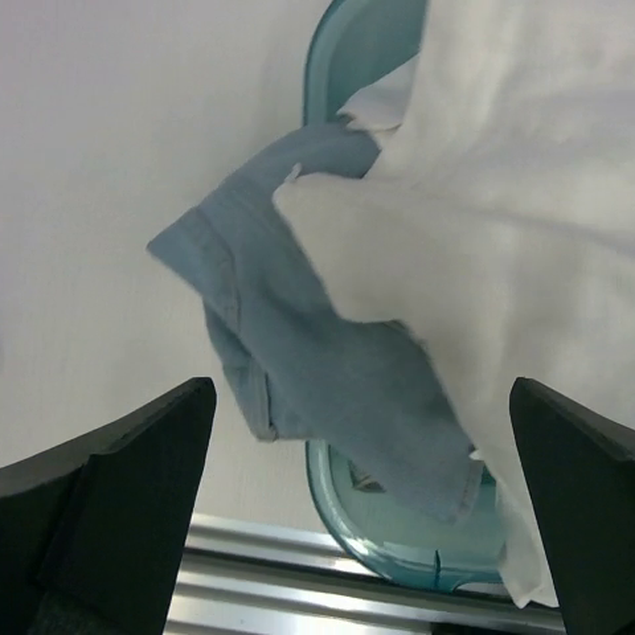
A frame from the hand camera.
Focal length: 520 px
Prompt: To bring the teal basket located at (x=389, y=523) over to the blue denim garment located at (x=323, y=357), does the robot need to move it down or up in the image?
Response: up

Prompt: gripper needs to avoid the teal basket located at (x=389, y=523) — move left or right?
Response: left

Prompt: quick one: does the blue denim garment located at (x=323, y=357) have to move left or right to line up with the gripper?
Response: right

